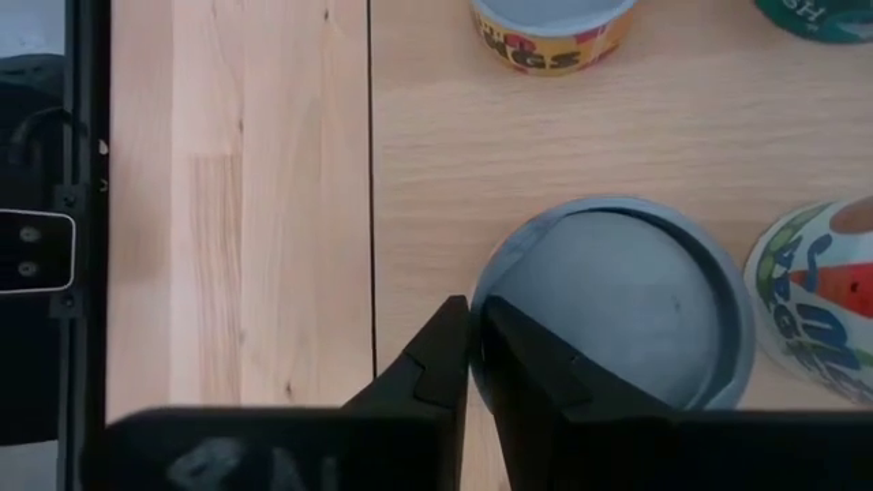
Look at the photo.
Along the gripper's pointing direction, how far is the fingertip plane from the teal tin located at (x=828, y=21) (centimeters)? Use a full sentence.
The remaining forward travel before the fingers are even with the teal tin located at (x=828, y=21) is 5.9 cm.
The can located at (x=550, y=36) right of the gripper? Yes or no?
yes
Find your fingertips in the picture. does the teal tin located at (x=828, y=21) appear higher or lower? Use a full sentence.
In the picture, the teal tin located at (x=828, y=21) appears higher than the fingertips.
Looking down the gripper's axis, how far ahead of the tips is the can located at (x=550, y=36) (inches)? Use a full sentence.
The forward distance from the fingertips along the tool axis to the can located at (x=550, y=36) is 2.1 in.
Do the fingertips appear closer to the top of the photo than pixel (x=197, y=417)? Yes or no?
Yes.
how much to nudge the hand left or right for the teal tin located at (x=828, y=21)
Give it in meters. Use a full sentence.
Lining my fingers up with the teal tin located at (x=828, y=21) takes a sideways move of 0.113 m to the right.
